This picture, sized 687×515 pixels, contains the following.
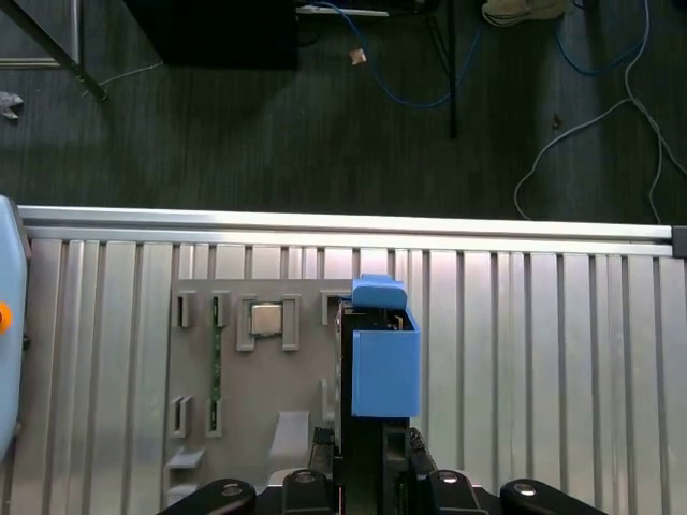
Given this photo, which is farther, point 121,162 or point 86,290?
point 121,162

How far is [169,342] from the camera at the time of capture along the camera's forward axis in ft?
1.483

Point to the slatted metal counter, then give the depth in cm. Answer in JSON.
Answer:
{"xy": [537, 353], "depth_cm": 47.8}

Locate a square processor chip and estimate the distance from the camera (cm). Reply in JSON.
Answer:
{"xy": [273, 319], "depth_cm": 44.7}

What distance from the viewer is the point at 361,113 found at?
1.310m

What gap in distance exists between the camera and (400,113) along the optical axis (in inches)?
51.91

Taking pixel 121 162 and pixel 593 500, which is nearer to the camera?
pixel 593 500

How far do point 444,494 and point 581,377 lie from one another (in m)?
0.456

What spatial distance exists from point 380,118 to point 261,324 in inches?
40.45

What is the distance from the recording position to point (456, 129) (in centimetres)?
132.9

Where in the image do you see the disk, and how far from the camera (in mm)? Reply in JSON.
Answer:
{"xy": [385, 369], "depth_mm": 125}

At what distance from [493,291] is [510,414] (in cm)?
13.9

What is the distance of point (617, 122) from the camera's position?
1374 mm

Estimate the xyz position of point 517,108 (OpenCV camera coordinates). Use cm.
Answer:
(55.7, -49.1, 134.9)

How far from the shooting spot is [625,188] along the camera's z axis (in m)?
1.356

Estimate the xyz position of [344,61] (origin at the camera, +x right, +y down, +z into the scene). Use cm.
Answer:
(0.1, -62.7, 132.1)

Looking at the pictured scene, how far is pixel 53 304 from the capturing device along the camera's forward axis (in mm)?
446

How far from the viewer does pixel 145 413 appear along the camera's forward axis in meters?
0.445

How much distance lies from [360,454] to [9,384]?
1.411 ft

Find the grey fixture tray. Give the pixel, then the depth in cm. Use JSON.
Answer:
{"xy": [248, 365], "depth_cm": 45.0}
